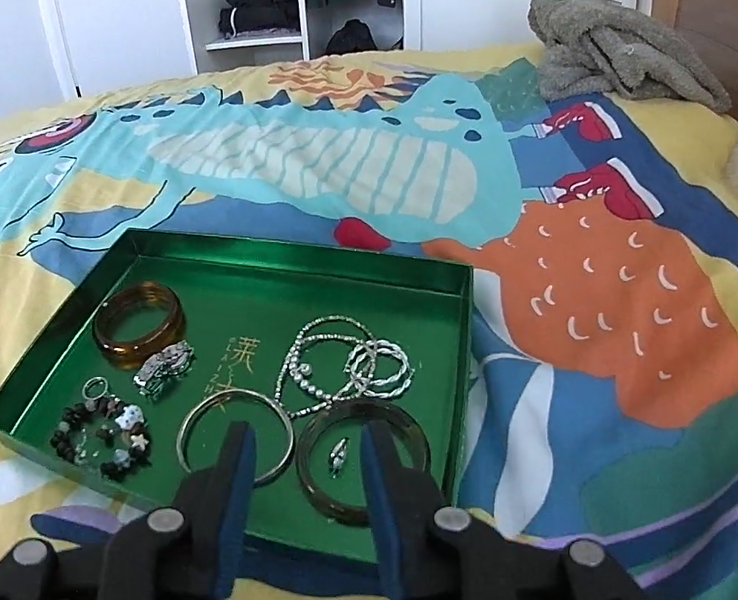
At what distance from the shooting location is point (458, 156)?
20.94 inches

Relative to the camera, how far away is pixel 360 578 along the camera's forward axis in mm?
202

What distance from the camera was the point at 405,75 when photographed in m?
0.818

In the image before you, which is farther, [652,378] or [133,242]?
[133,242]

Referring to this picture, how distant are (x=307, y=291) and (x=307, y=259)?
0.085 feet

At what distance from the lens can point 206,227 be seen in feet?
1.361

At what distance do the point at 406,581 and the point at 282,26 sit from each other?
1.661 meters

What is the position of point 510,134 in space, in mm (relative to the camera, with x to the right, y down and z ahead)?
(199, -225, 577)

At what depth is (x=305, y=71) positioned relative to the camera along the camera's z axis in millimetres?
863

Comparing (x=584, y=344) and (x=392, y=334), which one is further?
(x=392, y=334)

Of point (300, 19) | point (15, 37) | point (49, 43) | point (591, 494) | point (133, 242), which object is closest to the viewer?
point (591, 494)

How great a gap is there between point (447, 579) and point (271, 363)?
0.250 meters

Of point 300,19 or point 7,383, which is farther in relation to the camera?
point 300,19

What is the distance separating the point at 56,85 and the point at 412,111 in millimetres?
2348

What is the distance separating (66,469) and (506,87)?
0.820m

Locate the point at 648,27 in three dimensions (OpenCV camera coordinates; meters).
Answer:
(0.434, -0.403, 0.496)

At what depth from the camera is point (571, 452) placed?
0.755 feet

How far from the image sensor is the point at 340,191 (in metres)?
0.447

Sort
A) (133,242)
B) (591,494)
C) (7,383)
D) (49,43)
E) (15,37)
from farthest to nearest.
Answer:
(49,43), (15,37), (133,242), (7,383), (591,494)

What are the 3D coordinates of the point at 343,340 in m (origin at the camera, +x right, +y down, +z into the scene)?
(-0.018, 0.029, 0.318)

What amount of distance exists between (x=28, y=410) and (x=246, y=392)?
0.171m

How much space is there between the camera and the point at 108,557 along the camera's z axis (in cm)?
5.8

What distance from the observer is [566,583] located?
0.202 ft
